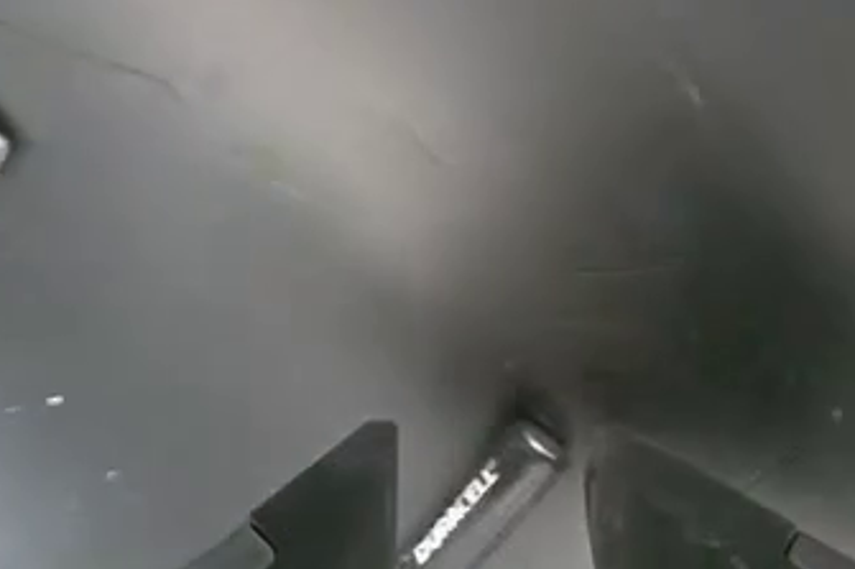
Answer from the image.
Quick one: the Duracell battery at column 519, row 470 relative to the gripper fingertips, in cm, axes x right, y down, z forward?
0.6, 0.5, 2.2
